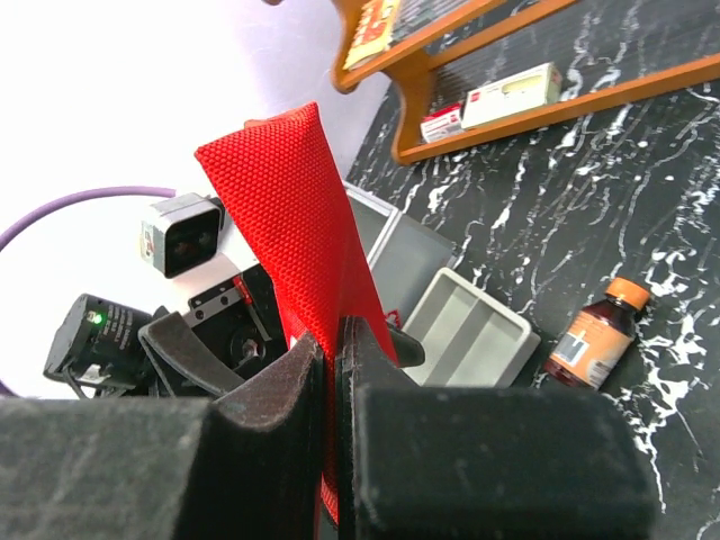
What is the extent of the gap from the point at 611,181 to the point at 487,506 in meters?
0.475

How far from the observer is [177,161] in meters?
0.698

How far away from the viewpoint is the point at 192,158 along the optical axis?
709 mm

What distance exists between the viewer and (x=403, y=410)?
33 millimetres

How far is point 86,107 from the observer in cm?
61.8

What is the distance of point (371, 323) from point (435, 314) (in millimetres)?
389

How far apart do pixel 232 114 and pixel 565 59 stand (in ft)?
1.625

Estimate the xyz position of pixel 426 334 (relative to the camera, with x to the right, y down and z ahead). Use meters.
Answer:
(0.080, 0.074, 0.539)

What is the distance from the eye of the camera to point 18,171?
59.9 centimetres

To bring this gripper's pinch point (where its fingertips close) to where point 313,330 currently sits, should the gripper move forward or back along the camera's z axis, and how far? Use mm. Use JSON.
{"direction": "back", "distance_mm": 39}

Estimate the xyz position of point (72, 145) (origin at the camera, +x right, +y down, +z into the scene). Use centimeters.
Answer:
(-41.0, -18.3, 62.2)

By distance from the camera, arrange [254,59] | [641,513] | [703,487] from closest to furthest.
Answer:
[641,513] → [703,487] → [254,59]

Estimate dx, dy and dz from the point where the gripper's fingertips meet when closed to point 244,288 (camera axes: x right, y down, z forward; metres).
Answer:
(-0.068, -0.007, 0.140)

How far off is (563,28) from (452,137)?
182mm

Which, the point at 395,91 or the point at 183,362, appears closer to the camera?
the point at 183,362

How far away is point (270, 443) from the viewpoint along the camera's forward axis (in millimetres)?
53

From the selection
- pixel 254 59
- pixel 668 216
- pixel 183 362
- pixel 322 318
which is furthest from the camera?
pixel 254 59

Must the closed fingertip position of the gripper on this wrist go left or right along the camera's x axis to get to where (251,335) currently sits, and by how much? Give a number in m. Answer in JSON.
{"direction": "left", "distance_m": 0.064}

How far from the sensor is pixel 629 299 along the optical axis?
35.0 centimetres

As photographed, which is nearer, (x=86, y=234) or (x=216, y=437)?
(x=216, y=437)

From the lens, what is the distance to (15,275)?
24.21 inches

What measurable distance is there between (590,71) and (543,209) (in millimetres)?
169

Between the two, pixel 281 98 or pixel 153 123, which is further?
pixel 281 98

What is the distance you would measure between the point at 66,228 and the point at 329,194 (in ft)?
2.199

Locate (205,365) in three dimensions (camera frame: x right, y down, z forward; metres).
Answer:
(-0.082, 0.048, 0.231)

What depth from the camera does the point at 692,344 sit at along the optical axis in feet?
1.098

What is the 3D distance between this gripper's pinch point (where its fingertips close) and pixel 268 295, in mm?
157
